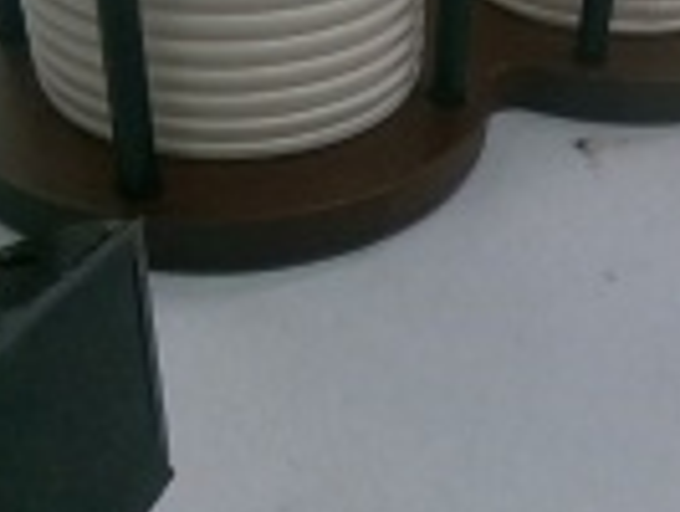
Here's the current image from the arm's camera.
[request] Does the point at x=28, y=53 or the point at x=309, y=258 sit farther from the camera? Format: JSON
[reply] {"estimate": "point at x=28, y=53"}
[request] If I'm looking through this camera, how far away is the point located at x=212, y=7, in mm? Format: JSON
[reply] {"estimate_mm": 187}
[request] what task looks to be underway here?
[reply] Unclear, no task is evident from this view.
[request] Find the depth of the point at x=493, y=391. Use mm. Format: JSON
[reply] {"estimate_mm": 175}
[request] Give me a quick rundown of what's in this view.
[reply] A ribbed off-white round object sits on a brown base with rounded edges and dark upright posts, and part of a similar one shows at the top right. The base rests on a pale surface with a couple of small dark specks. A dark angular piece, possibly part of the gripper, fills the lower left.
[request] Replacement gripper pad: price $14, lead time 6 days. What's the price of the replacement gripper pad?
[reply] The replacement gripper pad costs $14.
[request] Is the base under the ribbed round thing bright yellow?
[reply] No, it's dark brown.
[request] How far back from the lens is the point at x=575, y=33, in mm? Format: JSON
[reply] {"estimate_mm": 246}
